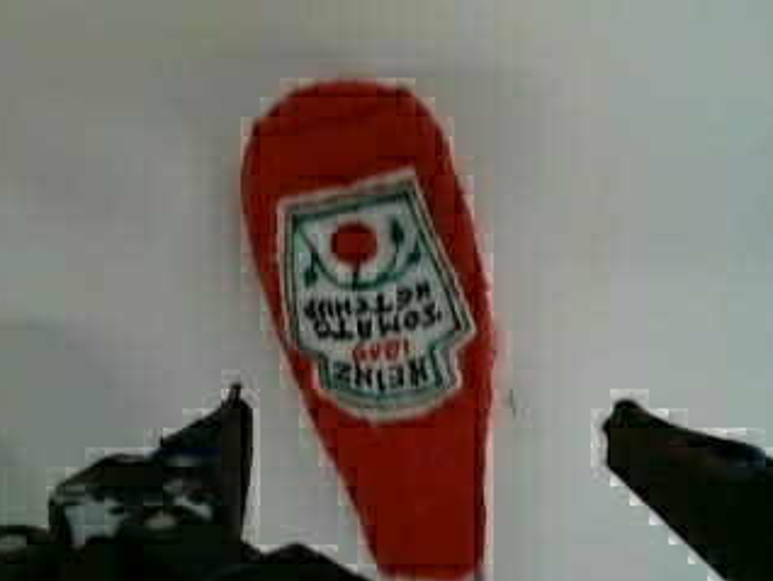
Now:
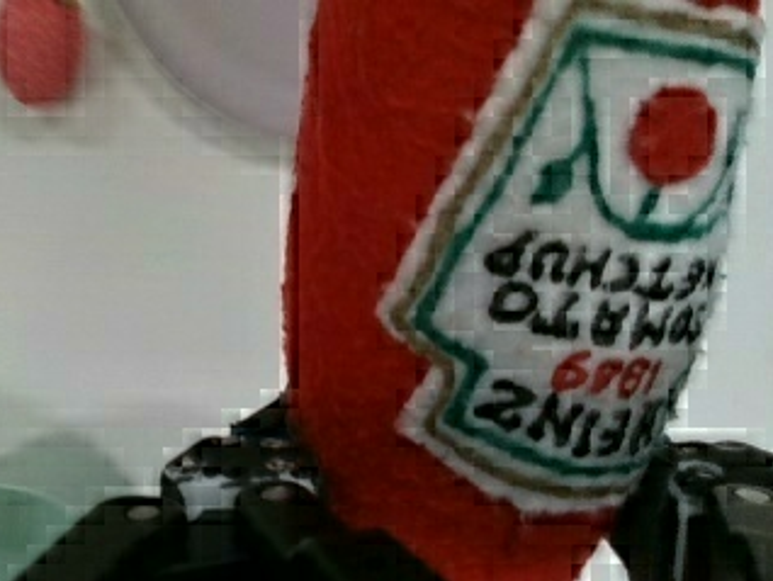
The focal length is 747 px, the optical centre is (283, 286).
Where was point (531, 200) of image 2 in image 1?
moved
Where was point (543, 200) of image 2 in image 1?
moved
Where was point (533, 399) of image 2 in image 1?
moved
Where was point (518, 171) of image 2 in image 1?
moved
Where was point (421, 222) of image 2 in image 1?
moved
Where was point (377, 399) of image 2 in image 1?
moved
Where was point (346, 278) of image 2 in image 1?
moved
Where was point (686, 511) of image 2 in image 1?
on the gripper
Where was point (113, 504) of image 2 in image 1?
on the gripper
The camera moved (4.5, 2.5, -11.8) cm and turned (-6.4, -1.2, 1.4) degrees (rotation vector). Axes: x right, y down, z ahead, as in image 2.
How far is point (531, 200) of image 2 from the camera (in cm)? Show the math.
In image 1: it moved, so can't triangulate
Depth by eye ≈ 9.1 cm
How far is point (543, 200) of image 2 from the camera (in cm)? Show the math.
In image 1: it moved, so can't triangulate
Depth by eye ≈ 9.1 cm
